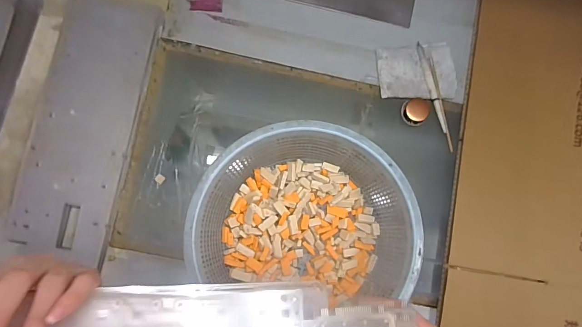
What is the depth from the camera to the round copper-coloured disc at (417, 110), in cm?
49.1
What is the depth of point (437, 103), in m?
0.494
